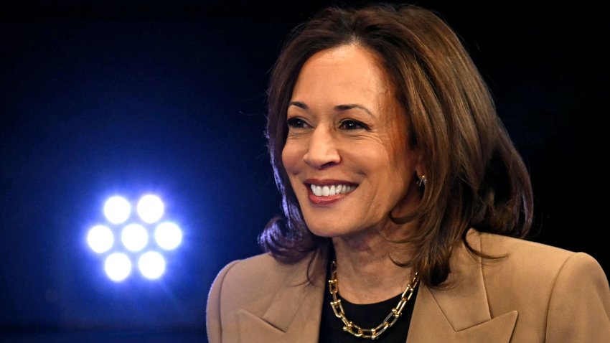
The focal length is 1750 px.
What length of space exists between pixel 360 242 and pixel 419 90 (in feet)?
1.62

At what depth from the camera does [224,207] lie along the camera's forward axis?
7129 mm

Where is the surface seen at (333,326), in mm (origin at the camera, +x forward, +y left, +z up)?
(4762, -77, -421)

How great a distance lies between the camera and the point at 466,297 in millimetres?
4328

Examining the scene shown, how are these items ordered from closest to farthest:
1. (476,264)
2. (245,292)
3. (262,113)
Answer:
(476,264), (245,292), (262,113)

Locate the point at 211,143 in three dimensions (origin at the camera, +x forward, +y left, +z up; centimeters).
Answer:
(709, 38, 11)

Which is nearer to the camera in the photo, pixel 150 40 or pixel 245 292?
pixel 245 292

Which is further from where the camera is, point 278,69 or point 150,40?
point 150,40

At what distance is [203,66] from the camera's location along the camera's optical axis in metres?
7.01

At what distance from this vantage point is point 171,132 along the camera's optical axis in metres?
7.16

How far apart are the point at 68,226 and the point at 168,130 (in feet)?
2.12

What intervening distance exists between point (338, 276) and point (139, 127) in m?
2.48

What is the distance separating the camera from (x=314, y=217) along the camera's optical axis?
446 centimetres

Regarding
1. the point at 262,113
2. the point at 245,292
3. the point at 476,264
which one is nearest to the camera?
the point at 476,264

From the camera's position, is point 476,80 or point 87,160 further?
point 87,160

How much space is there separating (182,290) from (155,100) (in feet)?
2.60

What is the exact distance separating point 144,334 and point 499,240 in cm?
308

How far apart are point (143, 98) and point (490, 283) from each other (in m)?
3.11

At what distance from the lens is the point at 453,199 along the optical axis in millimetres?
4543

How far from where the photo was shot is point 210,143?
23.3 ft

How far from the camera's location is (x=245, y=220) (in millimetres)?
7113

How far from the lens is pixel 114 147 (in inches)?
285

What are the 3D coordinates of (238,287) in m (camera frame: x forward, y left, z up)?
(5.23, 0.20, -0.35)
